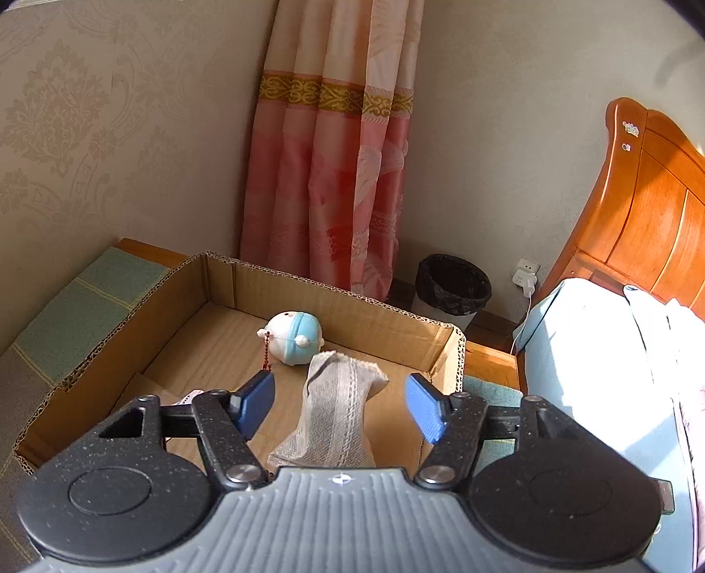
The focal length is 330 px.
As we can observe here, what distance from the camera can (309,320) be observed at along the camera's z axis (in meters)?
0.267

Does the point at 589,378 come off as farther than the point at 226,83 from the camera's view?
Yes

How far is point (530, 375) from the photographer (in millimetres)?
828

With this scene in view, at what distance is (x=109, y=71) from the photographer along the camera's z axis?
247 millimetres

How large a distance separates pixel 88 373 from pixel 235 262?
16.3 centimetres

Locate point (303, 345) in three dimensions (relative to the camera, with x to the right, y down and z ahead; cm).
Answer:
(-3.0, 3.4, 25.7)

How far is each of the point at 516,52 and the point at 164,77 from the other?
920mm

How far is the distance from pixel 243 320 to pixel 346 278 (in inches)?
20.02

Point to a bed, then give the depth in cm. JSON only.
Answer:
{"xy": [594, 361], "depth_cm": 57.6}

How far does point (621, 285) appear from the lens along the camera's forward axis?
75.7 centimetres

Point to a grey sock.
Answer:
(335, 409)

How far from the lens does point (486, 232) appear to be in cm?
102.1

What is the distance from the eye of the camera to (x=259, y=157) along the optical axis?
65.6cm

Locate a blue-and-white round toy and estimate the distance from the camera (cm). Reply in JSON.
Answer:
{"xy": [292, 336], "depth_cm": 25.6}

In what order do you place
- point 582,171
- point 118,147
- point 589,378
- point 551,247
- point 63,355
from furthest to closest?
point 551,247 > point 582,171 > point 589,378 > point 118,147 > point 63,355

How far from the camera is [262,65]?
21.90 inches

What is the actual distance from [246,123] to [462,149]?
64.3cm

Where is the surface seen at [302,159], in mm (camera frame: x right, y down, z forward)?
(-84, -300, 644)

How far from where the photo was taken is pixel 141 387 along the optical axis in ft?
0.747

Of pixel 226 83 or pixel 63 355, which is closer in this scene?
pixel 63 355
